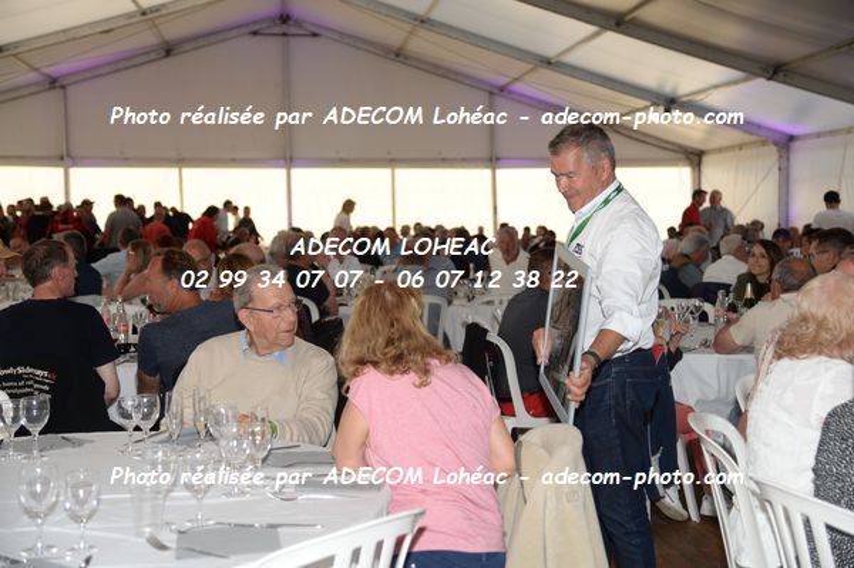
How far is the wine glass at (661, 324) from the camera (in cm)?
620.0
